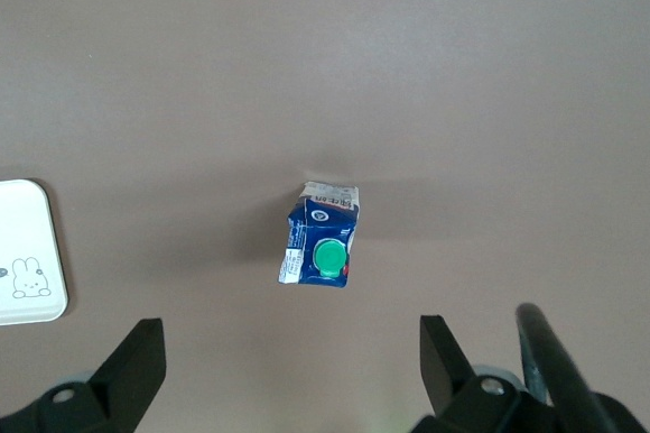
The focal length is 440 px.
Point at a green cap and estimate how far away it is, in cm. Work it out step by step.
Location: (330, 252)
Endpoints: (330, 239), (330, 276)
Span in the image = 276 - 239 = 37 px
True span ≈ 3.5 cm
Distance from the camera = focal length * true span / span in the image = 440 * 3.5 / 37 = 41.6 cm
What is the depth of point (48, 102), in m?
0.62
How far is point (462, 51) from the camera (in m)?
0.58
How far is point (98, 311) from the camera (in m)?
0.66
